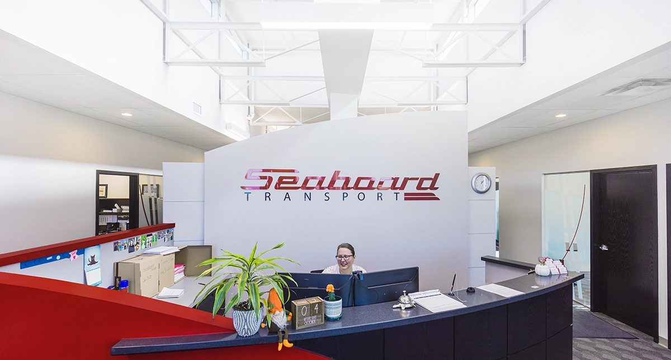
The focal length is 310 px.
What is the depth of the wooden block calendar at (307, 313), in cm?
183.7
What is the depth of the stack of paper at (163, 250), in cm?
357.8
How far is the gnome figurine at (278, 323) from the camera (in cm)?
173.6
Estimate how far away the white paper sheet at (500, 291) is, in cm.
255.5
